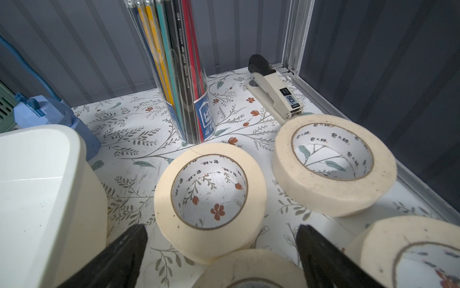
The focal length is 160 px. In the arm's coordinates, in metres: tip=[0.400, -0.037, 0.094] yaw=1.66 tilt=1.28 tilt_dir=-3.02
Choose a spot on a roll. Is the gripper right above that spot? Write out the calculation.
Roll: at (334, 165)
Spot straight below the gripper: (230, 257)
Error right in the image ≈ 0.136 m
Error up in the image ≈ 0.100 m
Image right, in the arm's axes = (cos(yaw), sin(yaw)) = (cos(1.66), sin(1.66)) = (-0.089, 0.996)
Image up, in the arm's axes = (-sin(yaw), cos(yaw)) = (-0.996, -0.089)
Move = error right × image right + error up × image up = 0.136 × (-0.089, 0.996) + 0.100 × (-0.996, -0.089) = (-0.112, 0.127) m
New position = tip + move = (0.400, -0.037) + (-0.112, 0.127) = (0.288, 0.090) m
Distance to move = √((-0.112)² + 0.127²) = 0.169 m
Lined up (within 0.02 m)? 0.169 ≥ 0.02, so no
